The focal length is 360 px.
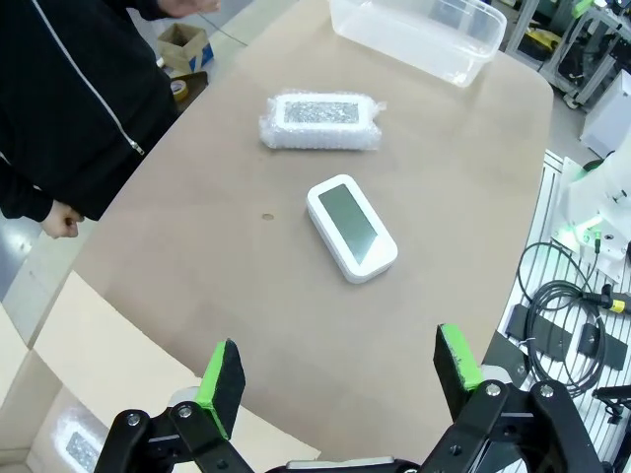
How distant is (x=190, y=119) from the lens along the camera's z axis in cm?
56.4

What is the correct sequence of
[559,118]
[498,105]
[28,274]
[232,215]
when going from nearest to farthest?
[232,215] < [498,105] < [28,274] < [559,118]

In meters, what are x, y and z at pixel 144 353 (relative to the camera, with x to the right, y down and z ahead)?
(-0.174, 0.116, 0.325)

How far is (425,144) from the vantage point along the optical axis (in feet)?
1.777

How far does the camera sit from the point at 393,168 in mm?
526

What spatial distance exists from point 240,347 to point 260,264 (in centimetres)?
11.4

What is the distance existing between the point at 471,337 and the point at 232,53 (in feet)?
6.496

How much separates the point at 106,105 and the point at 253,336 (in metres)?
0.431

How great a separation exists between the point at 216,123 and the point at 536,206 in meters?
0.665

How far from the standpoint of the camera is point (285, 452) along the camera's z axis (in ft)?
0.968

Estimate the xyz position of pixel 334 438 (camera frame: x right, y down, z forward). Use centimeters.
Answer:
(2.6, 24.8, 39.9)

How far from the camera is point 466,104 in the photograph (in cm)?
57.4

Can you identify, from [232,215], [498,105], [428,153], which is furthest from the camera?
[498,105]

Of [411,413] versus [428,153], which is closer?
[411,413]

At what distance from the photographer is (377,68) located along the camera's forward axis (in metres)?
0.601

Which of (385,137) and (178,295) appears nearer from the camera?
(178,295)

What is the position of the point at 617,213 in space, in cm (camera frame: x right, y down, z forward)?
(60.7, -5.3, 52.4)

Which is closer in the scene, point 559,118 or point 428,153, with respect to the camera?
point 428,153

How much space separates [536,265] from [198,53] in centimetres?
189.4

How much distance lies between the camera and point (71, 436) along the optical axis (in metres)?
0.382

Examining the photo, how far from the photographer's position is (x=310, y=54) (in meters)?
0.614

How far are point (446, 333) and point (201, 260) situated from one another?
40.9 cm

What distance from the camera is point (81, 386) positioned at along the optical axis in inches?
12.38
